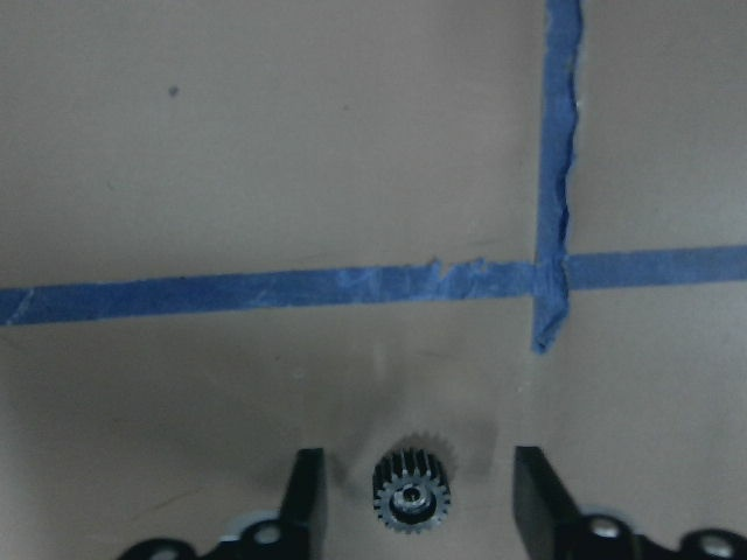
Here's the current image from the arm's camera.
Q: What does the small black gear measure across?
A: Around 2.1 cm.
